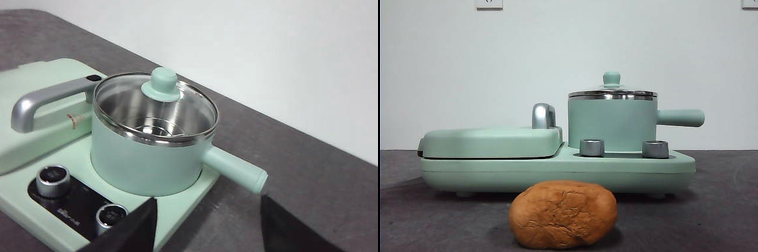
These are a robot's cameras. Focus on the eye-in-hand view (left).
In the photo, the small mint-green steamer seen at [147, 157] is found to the left of the gripper.
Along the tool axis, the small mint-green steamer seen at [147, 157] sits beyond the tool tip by 8 in.
